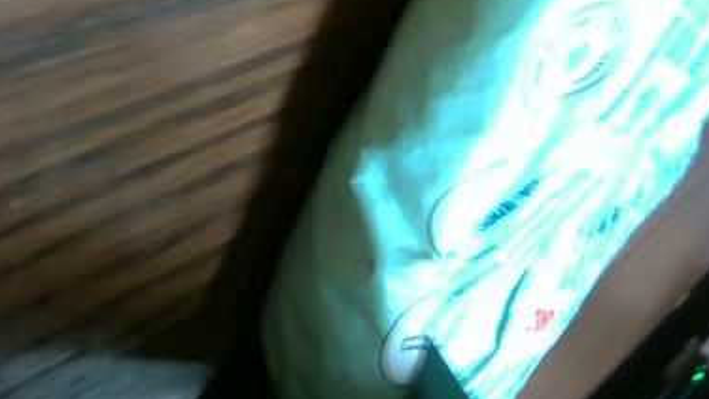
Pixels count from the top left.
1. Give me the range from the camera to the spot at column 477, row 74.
Close to 66 mm.
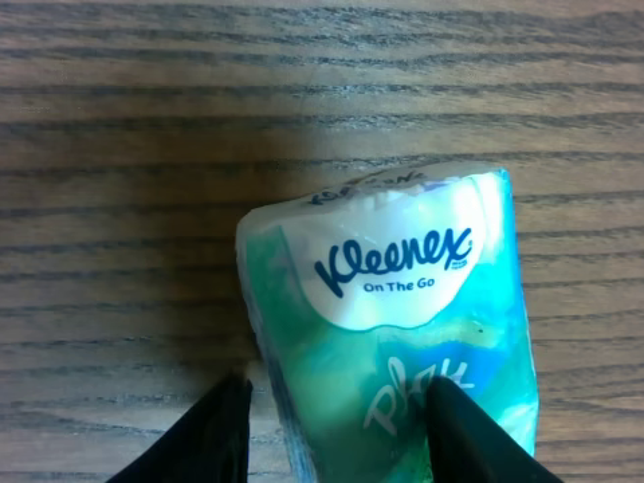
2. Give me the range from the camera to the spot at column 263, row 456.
Close to 108 mm.
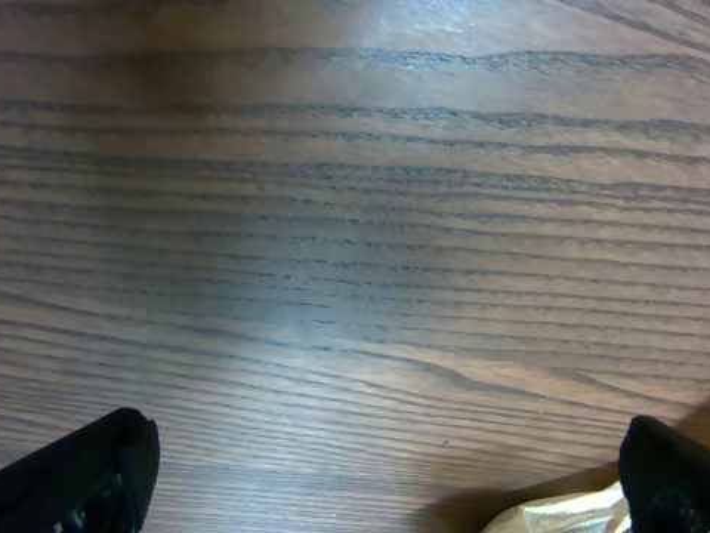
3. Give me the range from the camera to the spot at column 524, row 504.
Close to 218 mm.
